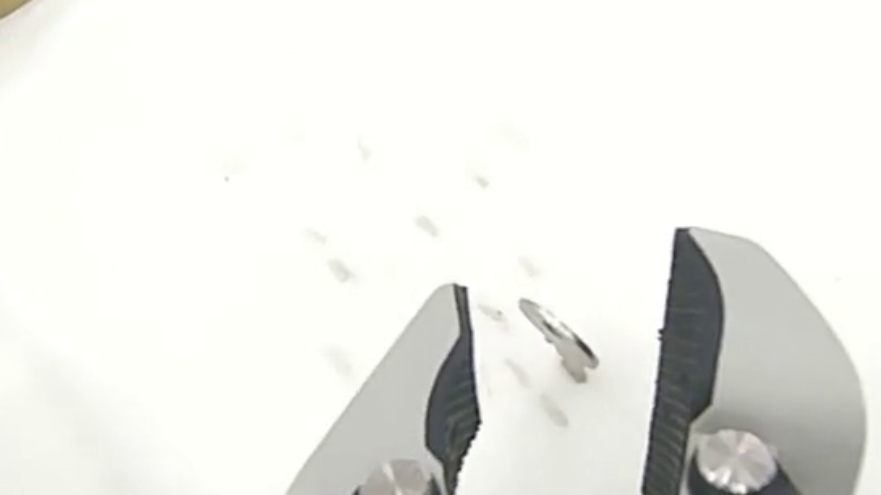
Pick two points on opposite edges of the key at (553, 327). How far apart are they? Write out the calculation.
Real size ≈ 2.0 cm
Edges: (533, 301), (590, 374)
Size in the image = √((590 - 533)² + (374 - 301)²) = 93 px
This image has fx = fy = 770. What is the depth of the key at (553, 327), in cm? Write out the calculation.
Distance from the camera = focal length × real size / size in the image = 770 × 2.0 / 93 = 16.6 cm
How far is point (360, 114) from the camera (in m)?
0.202
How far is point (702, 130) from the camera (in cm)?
17.4
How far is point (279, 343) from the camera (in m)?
0.190
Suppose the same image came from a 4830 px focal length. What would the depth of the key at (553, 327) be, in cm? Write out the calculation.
Distance from the camera = focal length × real size / size in the image = 4830 × 2.0 / 93 = 103.9 cm
